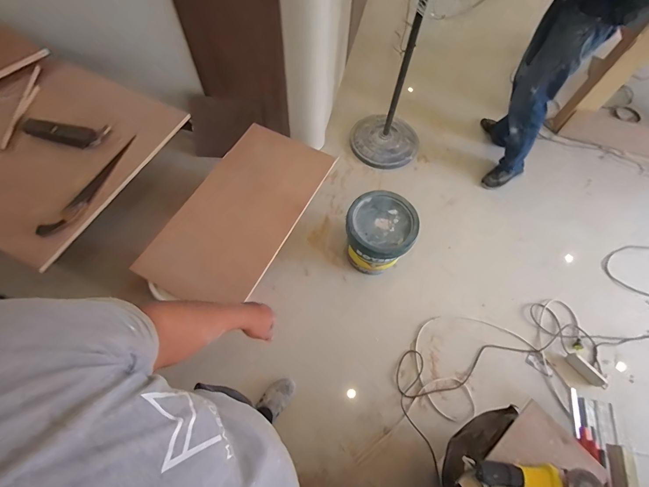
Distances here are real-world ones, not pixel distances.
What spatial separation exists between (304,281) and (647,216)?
1905 millimetres

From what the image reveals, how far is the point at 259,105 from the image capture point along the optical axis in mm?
1792

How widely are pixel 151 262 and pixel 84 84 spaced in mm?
910

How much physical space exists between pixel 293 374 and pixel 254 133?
1.057 metres

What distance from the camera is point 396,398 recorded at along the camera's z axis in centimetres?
132.2

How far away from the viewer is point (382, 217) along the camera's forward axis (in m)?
1.348

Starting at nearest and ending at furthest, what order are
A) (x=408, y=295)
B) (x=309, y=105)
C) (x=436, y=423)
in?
(x=436, y=423) → (x=408, y=295) → (x=309, y=105)

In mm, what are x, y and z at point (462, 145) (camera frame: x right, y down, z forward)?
(848, -603, 1973)

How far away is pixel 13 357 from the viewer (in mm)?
189

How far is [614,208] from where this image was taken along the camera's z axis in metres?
1.780

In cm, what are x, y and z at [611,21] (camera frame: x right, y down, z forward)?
(100.4, -77.8, 112.8)

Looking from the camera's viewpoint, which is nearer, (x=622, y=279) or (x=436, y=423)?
(x=436, y=423)

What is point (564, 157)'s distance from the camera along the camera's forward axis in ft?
6.291

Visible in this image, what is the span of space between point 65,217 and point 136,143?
14.89 inches

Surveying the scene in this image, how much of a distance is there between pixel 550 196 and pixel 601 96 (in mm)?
585

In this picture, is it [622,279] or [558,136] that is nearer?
[622,279]

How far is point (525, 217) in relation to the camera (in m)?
1.711

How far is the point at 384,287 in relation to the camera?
1.508m

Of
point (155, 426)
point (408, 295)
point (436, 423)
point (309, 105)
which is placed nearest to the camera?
point (155, 426)

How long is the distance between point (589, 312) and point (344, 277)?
1.140 metres

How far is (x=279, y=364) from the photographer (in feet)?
4.623

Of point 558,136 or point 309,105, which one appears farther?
point 558,136

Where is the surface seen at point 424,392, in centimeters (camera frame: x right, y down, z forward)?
(41.2, 61.6, 132.9)
